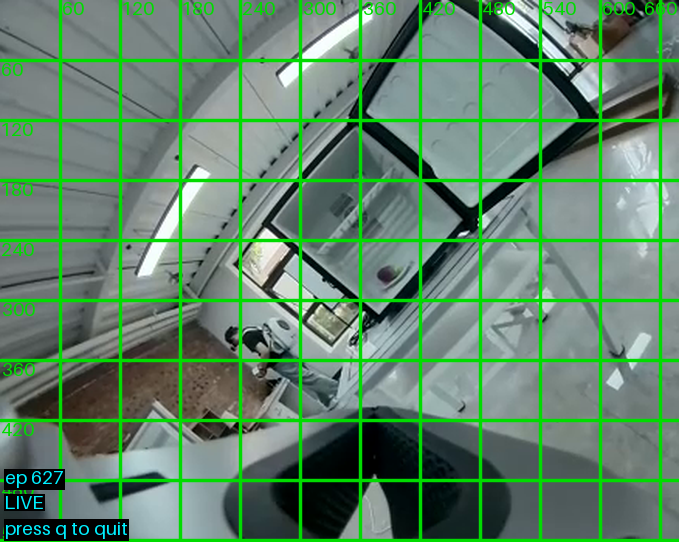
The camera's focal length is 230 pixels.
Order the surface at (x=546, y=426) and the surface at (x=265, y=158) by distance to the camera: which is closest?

surface at (x=546, y=426)

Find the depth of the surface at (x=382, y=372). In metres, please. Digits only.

0.568

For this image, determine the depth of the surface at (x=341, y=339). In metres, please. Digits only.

3.488

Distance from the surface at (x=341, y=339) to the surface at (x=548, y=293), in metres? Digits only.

2.876

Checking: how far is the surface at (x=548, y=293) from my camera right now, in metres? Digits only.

1.052

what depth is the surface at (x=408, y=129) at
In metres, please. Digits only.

0.535

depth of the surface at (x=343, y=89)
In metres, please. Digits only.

3.150

